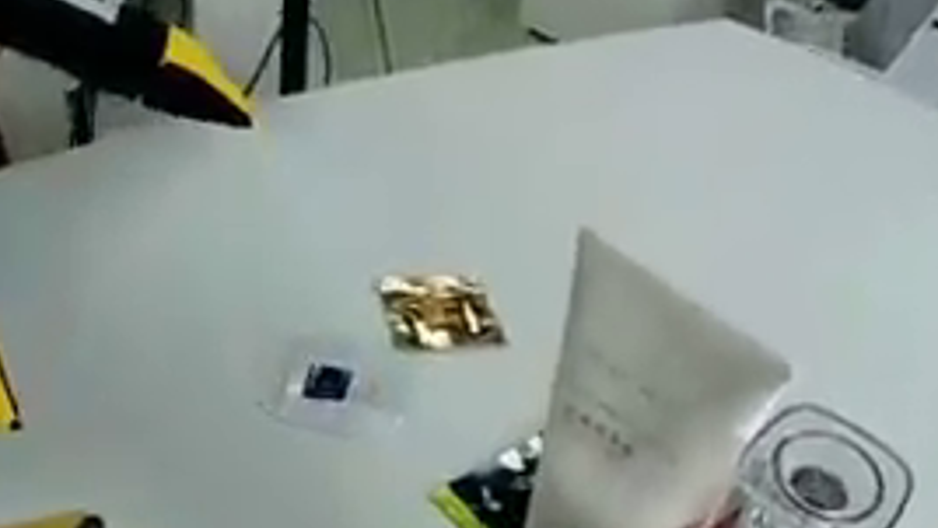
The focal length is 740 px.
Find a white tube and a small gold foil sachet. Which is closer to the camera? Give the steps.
White tube: at (663, 389), depth ≈ 16.6 cm
Small gold foil sachet: at (439, 316), depth ≈ 43.1 cm
Depths: 16.6 < 43.1
Closer to the camera: white tube
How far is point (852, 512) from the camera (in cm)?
13.9
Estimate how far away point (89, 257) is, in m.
0.41
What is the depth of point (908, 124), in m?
0.90
